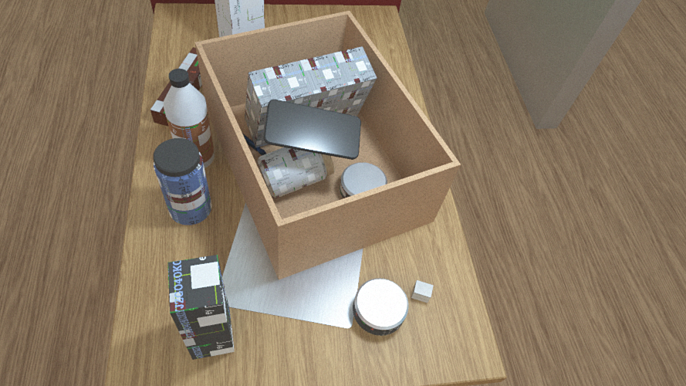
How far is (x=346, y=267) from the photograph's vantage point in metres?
0.85

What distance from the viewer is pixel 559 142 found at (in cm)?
204.6

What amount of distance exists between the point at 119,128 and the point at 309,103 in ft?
4.13

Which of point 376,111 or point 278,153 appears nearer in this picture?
point 278,153

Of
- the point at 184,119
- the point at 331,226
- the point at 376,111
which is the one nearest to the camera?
the point at 331,226

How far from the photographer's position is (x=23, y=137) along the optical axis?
179.3cm

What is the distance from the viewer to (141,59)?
81.78 inches

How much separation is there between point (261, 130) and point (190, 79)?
23.0 cm

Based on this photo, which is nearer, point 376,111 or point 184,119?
point 184,119

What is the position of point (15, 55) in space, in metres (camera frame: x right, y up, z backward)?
(-1.312, 0.548, -2.016)

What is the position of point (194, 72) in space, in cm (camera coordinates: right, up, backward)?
(-30.0, 24.3, -102.1)

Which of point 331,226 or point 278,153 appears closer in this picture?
point 331,226

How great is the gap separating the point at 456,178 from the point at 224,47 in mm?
1190

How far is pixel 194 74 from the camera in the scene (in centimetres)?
101.8

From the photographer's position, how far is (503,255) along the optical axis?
1714 millimetres

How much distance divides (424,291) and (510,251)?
3.338 feet

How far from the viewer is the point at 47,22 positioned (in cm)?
214.7

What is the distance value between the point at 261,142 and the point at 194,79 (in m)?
0.21

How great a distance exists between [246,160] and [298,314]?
0.834ft

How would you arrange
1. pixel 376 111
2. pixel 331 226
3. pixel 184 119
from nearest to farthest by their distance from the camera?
pixel 331 226, pixel 184 119, pixel 376 111

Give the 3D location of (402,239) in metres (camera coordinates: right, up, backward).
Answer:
(0.105, -0.083, -0.890)

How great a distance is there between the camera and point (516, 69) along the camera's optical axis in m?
2.21

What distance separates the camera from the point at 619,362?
1.54 meters
